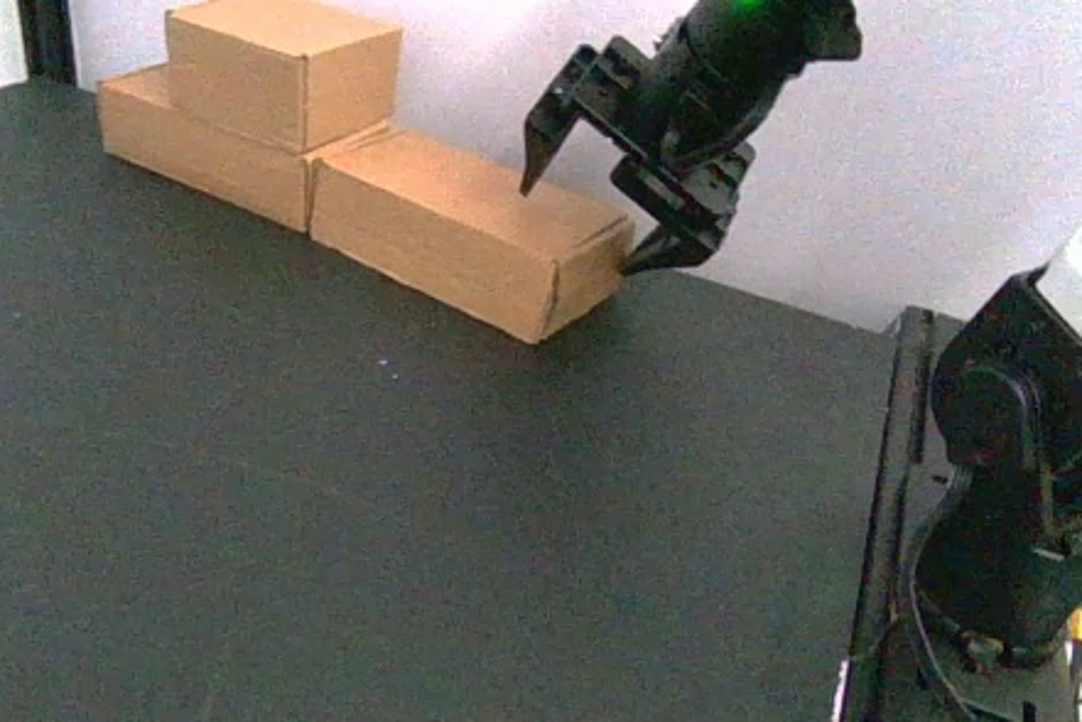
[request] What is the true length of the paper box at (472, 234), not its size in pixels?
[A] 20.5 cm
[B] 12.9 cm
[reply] [A]
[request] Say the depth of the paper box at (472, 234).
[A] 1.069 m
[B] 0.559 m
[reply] [B]
